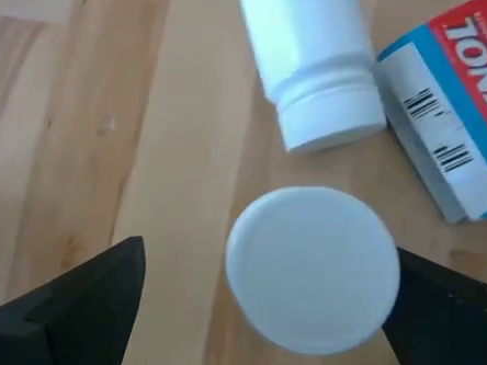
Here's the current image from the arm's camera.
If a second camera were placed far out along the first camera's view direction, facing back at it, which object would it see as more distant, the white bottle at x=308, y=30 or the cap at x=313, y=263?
the cap
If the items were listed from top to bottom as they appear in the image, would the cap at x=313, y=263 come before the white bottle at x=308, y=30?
no
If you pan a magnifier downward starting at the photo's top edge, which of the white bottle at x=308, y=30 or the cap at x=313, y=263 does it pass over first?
the white bottle
